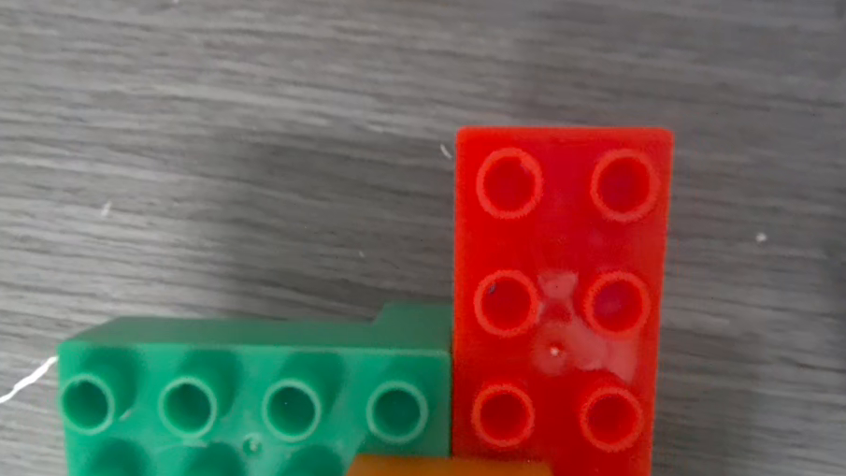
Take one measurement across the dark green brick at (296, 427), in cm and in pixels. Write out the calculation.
Actual size: about 6.3 cm
Edge pixels: (64, 440), (450, 419)
Apparent size = sqrt((450 - 64)^2 + (440 - 419)^2) = 387 px
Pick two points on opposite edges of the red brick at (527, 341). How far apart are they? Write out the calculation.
Actual size: about 3.1 cm
Edge pixels: (454, 340), (659, 343)
Apparent size = sqrt((659 - 454)^2 + (343 - 340)^2) = 205 px
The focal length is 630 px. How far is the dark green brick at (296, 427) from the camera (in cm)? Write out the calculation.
Depth = focal length * actual size / apparent size = 630 * 6.3 / 387 = 10.3 cm
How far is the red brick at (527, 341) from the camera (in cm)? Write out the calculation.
Depth = focal length * actual size / apparent size = 630 * 3.1 / 205 = 9.5 cm
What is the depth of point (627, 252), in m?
0.092
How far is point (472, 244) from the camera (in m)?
0.093
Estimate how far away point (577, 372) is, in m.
0.095
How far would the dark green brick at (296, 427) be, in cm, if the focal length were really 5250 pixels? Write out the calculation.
Depth = focal length * actual size / apparent size = 5250 * 6.3 / 387 = 85.5 cm
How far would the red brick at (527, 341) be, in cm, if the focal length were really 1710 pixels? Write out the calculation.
Depth = focal length * actual size / apparent size = 1710 * 3.1 / 205 = 25.9 cm
